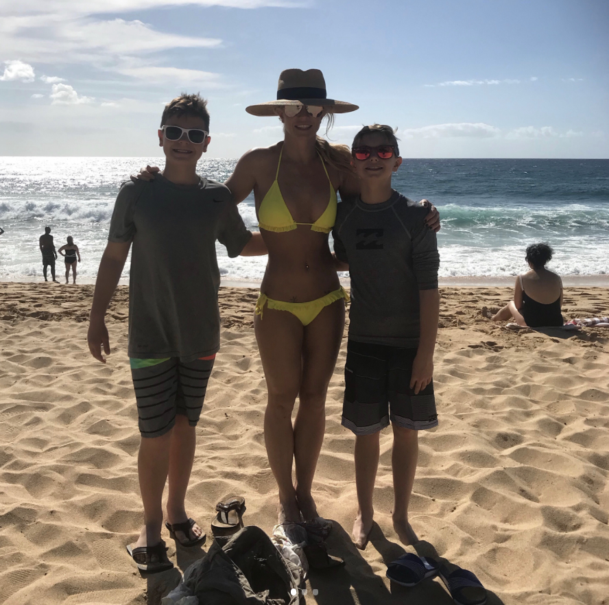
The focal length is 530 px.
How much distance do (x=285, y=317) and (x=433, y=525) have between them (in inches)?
50.0

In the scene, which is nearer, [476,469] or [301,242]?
[301,242]

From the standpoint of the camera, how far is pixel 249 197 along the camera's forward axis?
28484mm

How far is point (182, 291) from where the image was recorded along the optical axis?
7.22 ft

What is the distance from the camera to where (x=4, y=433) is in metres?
3.50

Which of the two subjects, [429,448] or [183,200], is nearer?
[183,200]

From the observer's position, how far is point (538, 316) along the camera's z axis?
19.4 feet

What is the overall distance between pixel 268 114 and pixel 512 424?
8.59 feet

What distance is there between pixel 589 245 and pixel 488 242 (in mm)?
2665

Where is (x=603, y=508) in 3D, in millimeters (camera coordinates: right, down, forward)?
(1542, 1064, 2732)

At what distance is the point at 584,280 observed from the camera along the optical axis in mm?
10445

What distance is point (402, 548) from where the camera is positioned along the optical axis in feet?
8.04

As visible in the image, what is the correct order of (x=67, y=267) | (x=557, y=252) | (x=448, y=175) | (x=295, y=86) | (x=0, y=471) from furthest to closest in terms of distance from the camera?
(x=448, y=175) → (x=557, y=252) → (x=67, y=267) → (x=0, y=471) → (x=295, y=86)

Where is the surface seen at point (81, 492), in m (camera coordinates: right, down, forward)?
(-1.21, 1.03, 2.87)

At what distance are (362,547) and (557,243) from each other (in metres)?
15.1

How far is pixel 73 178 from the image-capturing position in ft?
175

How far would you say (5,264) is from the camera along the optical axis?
12.8m

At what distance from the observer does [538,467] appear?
3.12 meters

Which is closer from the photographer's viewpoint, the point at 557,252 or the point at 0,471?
the point at 0,471

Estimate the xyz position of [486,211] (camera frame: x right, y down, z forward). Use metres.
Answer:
(8.19, -4.09, 23.80)

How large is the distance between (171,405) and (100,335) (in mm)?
429

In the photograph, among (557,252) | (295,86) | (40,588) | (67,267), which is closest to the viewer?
(40,588)

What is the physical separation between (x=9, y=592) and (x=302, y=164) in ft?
7.24
